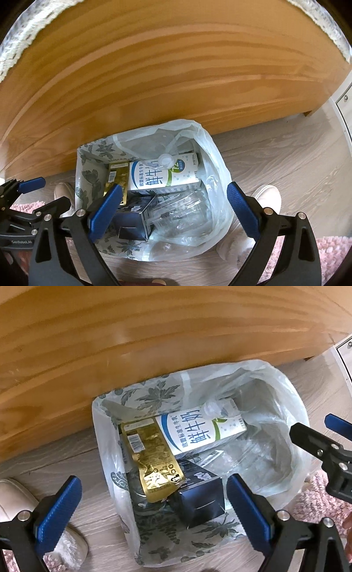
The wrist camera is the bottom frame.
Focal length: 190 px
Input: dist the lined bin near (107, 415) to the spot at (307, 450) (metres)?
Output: Straight line: 0.192 metres.
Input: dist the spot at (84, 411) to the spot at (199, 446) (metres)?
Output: Straight line: 0.181 metres.
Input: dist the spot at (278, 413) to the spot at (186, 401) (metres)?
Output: Straight line: 0.142 metres.
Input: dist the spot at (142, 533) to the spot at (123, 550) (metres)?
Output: Straight line: 0.139 metres.
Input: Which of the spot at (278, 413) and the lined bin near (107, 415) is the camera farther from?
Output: The spot at (278, 413) sits farther back.
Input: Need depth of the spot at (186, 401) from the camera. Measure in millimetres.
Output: The camera is 254 millimetres from the spot at (186, 401).
